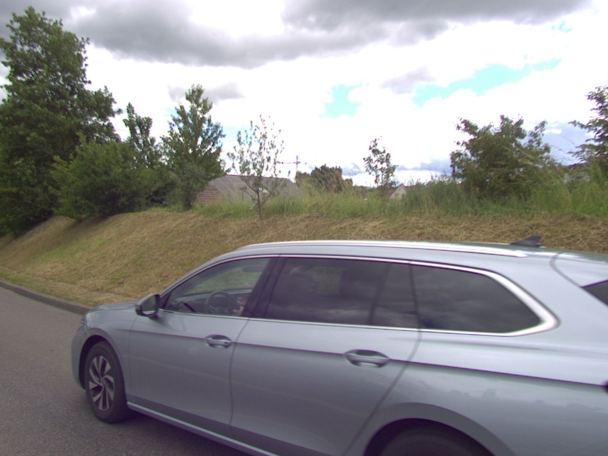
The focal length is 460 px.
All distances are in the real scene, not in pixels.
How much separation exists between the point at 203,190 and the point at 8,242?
1737 centimetres

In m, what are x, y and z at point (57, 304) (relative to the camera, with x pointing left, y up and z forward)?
(5.48, -1.65, 9.77)

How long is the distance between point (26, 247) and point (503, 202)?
77.8 ft

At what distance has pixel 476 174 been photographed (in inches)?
342

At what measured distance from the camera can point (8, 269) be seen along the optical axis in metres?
19.6

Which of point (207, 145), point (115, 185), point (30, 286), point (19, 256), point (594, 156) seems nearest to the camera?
point (594, 156)

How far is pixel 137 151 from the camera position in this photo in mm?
24725

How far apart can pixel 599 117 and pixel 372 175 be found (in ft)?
16.1

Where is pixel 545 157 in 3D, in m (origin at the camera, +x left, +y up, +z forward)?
(-3.99, 1.15, 7.89)

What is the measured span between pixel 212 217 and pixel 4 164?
20.1 meters

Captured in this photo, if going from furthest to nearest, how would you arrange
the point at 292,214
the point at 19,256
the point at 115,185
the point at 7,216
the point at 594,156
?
the point at 7,216 > the point at 19,256 > the point at 115,185 > the point at 292,214 > the point at 594,156

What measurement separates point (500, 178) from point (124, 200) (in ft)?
54.4

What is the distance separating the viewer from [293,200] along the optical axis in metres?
13.0

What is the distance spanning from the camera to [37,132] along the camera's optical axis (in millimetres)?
25633

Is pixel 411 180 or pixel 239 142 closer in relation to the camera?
pixel 411 180

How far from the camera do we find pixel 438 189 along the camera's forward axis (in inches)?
368

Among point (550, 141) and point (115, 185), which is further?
point (115, 185)

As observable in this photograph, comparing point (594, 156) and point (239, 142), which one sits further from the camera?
point (239, 142)

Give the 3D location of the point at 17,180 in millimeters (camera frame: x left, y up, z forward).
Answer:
(16965, 2715, 25927)

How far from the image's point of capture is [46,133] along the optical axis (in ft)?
80.6

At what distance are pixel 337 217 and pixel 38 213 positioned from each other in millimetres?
22179

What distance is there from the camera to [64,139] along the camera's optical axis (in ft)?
88.1

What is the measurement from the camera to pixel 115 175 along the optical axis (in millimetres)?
19865
